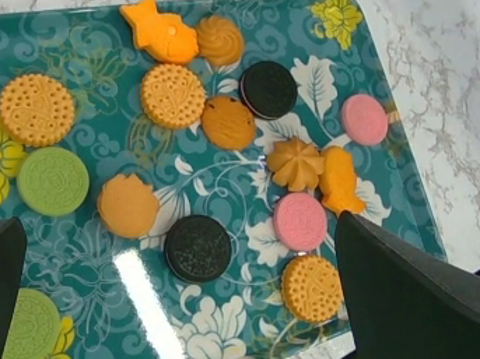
is the black cookie seen at (198, 242) less than 8 centimetres across yes
In image coordinates, must the black cookie seen at (198, 242) move up or down to reach the teal flowered tray seen at (149, 338)? down
